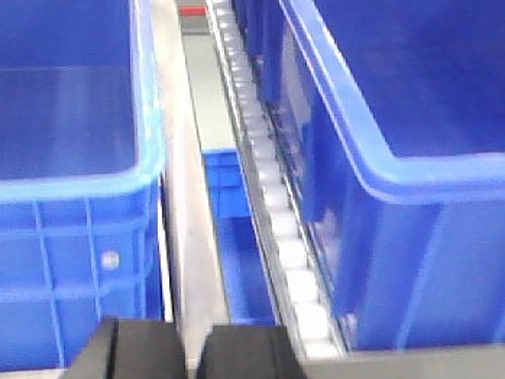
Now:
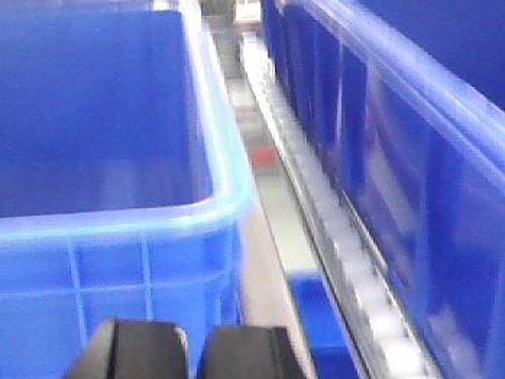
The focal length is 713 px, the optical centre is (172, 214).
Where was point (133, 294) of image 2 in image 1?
[80, 231]
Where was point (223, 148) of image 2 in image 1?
[149, 116]
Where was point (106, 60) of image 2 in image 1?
out of view
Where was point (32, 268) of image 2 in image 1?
[7, 217]
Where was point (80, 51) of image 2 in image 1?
out of view
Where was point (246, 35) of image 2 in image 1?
out of view
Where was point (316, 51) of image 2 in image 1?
out of view
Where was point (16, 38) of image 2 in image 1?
out of view
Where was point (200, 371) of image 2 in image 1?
on the gripper
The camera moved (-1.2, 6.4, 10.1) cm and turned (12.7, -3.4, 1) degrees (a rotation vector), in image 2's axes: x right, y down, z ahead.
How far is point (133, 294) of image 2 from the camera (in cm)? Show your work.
Match in image 1: (80, 231)
Lens distortion: small
Without the rotation = (80, 231) rotated by (-12.7, 3.4, -1) degrees = (122, 393)
Shift in y = 393 - 294 = 99 px
Pixels from centre = 393 - 214 = 179 px
Depth = (focal length × move down - pixels from centre × move ahead) / shift = (713 × 6.4 - 179 × 10.1) / 99 = (4563.2 - 1807.9) / 99 = 2755.3 / 99 = 27.8 cm
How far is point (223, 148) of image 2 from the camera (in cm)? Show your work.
Match in image 1: (149, 116)
Lens distortion: small
Without the rotation = (149, 116) rotated by (-12.7, 3.4, -1) degrees = (191, 275)
Shift in y = 275 - 148 = 127 px
Pixels from centre = 275 - 214 = 61 px
Depth = (focal length × move down - pixels from centre × move ahead) / shift = (713 × 6.4 - 61 × 10.1) / 127 = (4563.2 - 616.1) / 127 = 3947.1 / 127 = 31.1 cm
